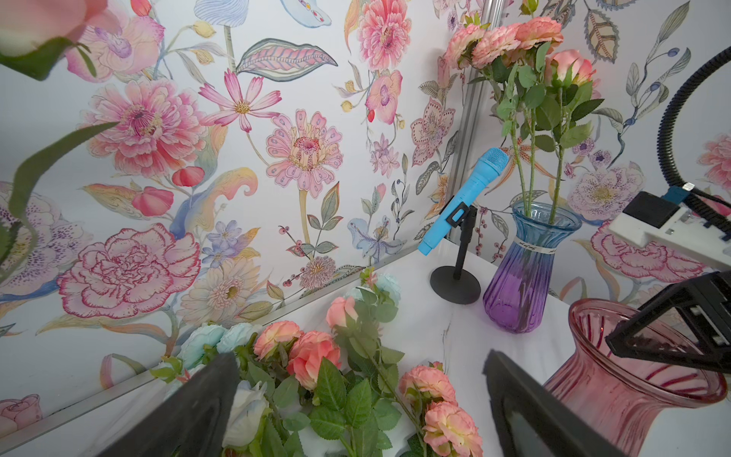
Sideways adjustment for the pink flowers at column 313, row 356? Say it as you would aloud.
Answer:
Seven centimetres to the left
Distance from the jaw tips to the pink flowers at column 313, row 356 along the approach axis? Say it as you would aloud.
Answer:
Seventeen centimetres
